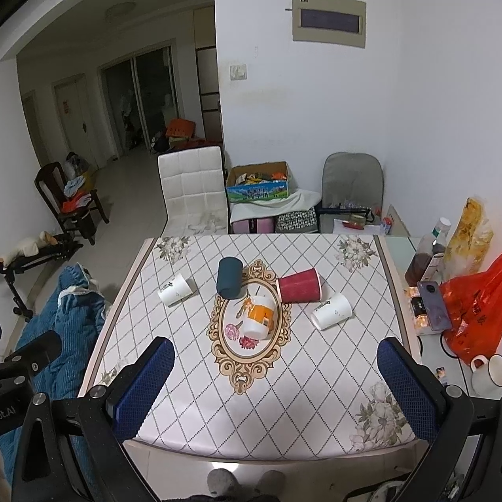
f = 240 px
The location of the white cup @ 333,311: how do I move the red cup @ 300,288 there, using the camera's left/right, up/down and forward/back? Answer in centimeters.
right 7.7, down 5.5 and back 4.1
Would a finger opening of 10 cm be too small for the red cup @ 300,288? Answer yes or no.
no
